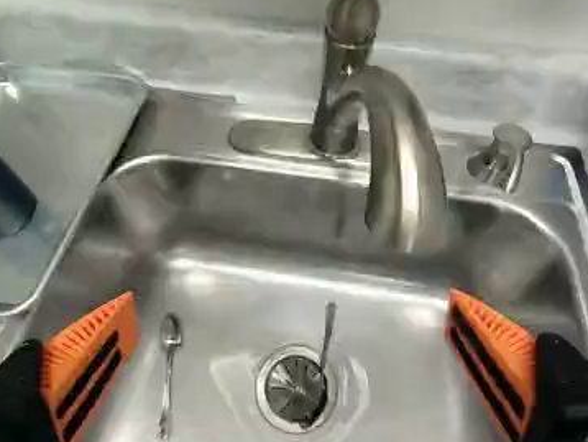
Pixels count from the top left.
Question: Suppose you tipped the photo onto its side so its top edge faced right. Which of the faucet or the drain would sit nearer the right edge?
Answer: The faucet

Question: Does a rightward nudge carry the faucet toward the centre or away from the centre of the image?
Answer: Away from the centre

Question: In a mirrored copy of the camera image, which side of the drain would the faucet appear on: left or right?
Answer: Left

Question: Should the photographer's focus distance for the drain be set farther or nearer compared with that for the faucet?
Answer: Farther

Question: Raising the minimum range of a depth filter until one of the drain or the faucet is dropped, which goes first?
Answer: The faucet

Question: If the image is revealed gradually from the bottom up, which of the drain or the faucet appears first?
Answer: The drain

